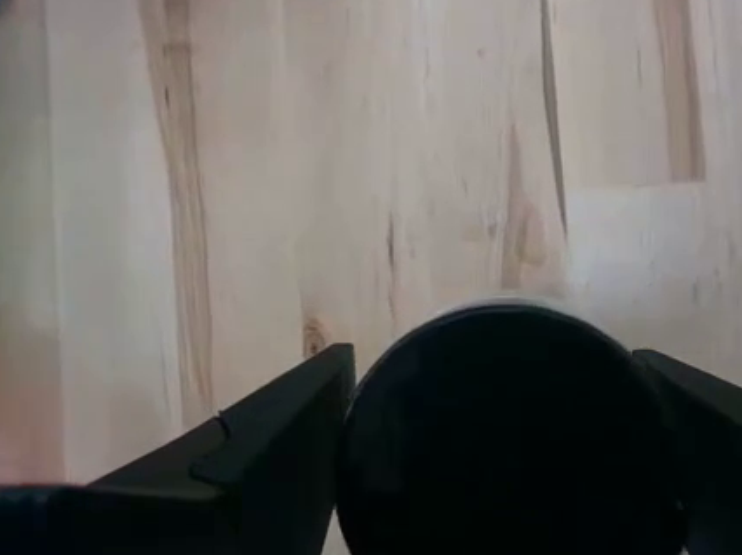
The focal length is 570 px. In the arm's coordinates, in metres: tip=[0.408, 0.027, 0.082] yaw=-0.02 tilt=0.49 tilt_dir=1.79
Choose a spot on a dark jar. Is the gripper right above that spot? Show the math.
Dark jar: at (507, 432)
Going straight down, the gripper lands at: (494, 369)
Offset right in the image: about 0.004 m
Offset up in the image: about -0.006 m
Image right, in the arm's axes = (cos(yaw), sin(yaw)) = (cos(-0.02), sin(-0.02)) = (1.000, -0.020)
Image up, in the arm's axes = (-sin(yaw), cos(yaw)) = (0.020, 1.000)
Move = offset right * image right + offset up * image up = 0.004 * (1.000, -0.020) + (-0.006) * (0.020, 1.000) = (0.004, -0.006) m
Goal = tip + move = (0.408, 0.027) + (0.004, -0.006) = (0.412, 0.021) m
Length of the move = sqrt(0.004^2 + (-0.006)^2) = 0.007 m
Lined up (within 0.02 m)? 0.007 < 0.02, so yes
